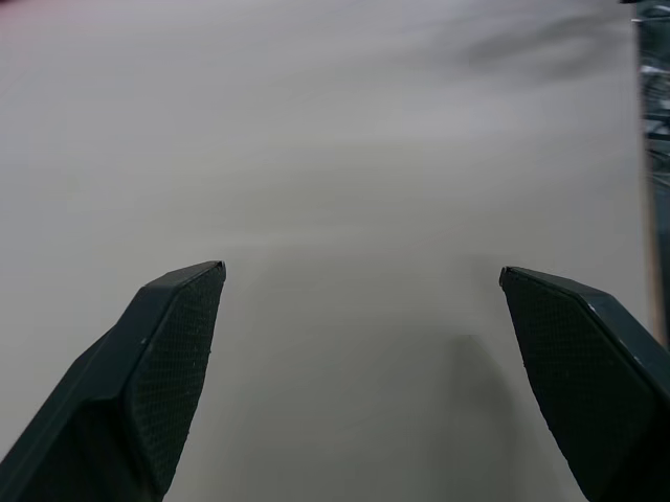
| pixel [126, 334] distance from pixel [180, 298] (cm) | 1 |
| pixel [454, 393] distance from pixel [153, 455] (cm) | 6 |
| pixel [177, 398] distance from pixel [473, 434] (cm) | 6 |
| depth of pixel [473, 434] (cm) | 8 |
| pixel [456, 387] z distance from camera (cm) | 9 |
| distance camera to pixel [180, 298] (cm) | 7 |
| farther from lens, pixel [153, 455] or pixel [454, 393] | pixel [454, 393] |
